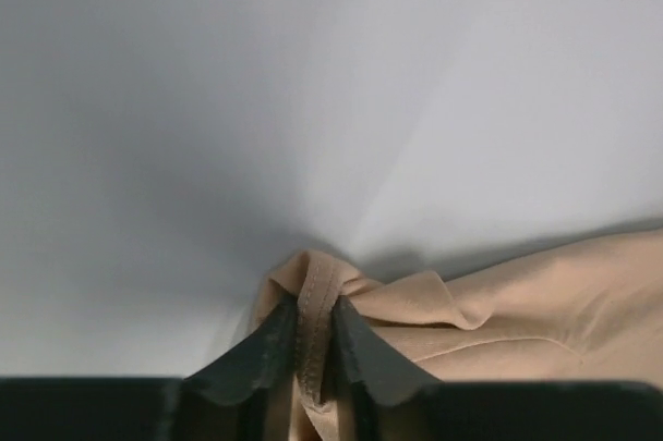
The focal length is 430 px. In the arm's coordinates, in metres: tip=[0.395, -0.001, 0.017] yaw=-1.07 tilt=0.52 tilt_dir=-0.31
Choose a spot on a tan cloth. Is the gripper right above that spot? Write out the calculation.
Tan cloth: at (574, 310)
Where the gripper would land: (310, 299)
Error right in the image ≈ 0.121 m
Error up in the image ≈ -0.031 m
Image right, in the arm's axes = (cos(yaw), sin(yaw)) = (cos(-1.07), sin(-1.07)) = (0.480, -0.877)
Image up, in the arm's axes = (-sin(yaw), cos(yaw)) = (0.877, 0.480)
Move = error right × image right + error up × image up = 0.121 × (0.480, -0.877) + (-0.031) × (0.877, 0.480) = (0.031, -0.121) m
Target = tip + move = (0.395, -0.001) + (0.031, -0.121) = (0.426, -0.122) m
Distance to move = √(0.031² + (-0.121)²) = 0.125 m
Lined up (within 0.02 m)? 0.125 ≥ 0.02, so no
